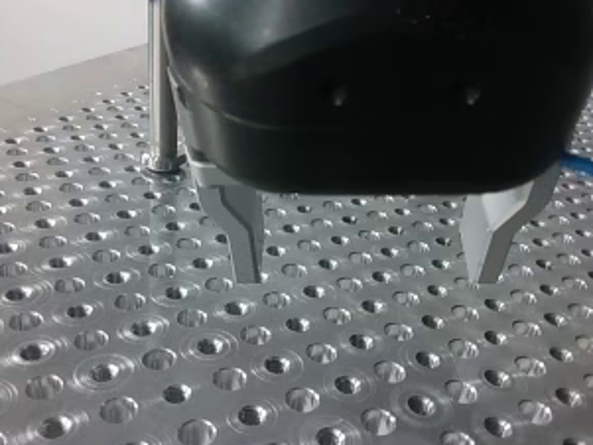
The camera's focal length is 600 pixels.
Input: I'm wondering how far the upright post @ [158, 93] is from the surface at [14, 199].
Output: About 7.1 centimetres
Input: camera to the upright post @ [158, 93] distance pls
Output: About 25.8 centimetres
Input: Nearer to camera: the surface at [237, 404], or the surface at [404, 304]?
Output: The surface at [237, 404]
Input: Which lies at a shorter distance from the camera: the surface at [69, 386] or the surface at [436, 201]?
Output: The surface at [69, 386]
Input: What's the straight distance from the surface at [436, 201] over to the surface at [450, 233]?
Output: About 3.2 centimetres
Input: Report the depth value at the surface at [148, 373].
Output: About 15.6 centimetres
